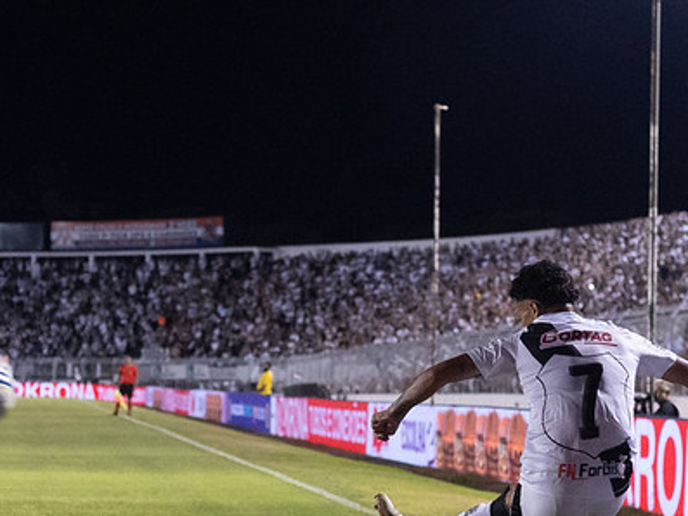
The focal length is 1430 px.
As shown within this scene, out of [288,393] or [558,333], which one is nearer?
[558,333]

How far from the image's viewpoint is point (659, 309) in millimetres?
29194

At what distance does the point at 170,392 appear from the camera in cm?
5632

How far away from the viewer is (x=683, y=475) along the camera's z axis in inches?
646

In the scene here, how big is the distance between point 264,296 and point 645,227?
31.7 meters

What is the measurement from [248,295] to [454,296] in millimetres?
20715

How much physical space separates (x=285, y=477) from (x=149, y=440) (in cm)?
1026

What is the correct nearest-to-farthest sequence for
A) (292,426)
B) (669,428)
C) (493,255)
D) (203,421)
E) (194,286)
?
(669,428)
(292,426)
(203,421)
(493,255)
(194,286)

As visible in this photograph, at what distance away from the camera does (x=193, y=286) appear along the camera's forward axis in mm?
79460

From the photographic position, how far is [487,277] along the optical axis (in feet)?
182

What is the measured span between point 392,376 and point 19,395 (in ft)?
106

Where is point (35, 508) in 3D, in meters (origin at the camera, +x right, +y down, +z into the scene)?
(-3.49, 2.83, 16.13)

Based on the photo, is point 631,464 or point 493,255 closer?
point 631,464

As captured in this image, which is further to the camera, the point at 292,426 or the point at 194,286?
the point at 194,286

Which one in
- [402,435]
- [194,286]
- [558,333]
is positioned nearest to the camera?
[558,333]

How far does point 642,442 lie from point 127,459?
422 inches

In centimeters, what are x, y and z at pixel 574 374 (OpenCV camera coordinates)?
(100, 51, 614)

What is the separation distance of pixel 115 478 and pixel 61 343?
58.9 metres

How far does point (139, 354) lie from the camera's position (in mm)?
76780

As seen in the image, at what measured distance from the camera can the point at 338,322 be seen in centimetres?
6572

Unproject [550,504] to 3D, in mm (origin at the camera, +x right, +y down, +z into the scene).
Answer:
(889, 1065, 6091)

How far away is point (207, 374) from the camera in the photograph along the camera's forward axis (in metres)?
61.9

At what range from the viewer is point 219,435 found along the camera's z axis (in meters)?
36.5
